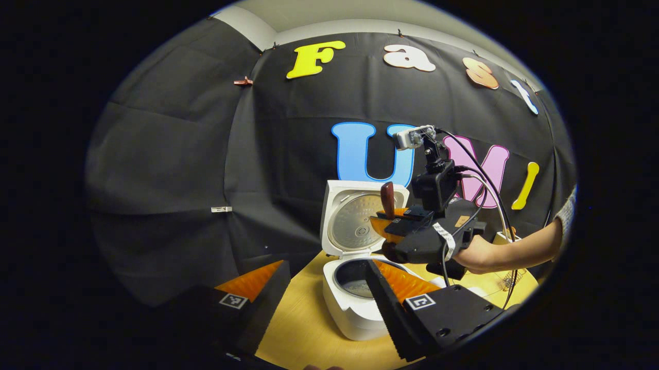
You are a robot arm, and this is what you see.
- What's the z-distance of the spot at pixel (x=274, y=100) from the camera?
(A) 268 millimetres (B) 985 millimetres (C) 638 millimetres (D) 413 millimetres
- C
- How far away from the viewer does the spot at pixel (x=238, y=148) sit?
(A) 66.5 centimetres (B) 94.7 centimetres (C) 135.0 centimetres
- A
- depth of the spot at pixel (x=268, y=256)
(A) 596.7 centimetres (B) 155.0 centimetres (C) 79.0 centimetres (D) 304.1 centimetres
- C
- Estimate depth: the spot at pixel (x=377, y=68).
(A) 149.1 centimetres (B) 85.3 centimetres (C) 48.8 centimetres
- C
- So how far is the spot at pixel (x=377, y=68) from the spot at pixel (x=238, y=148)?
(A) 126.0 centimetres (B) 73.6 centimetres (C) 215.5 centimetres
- B
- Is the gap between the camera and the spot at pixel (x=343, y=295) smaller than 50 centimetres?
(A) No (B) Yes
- B
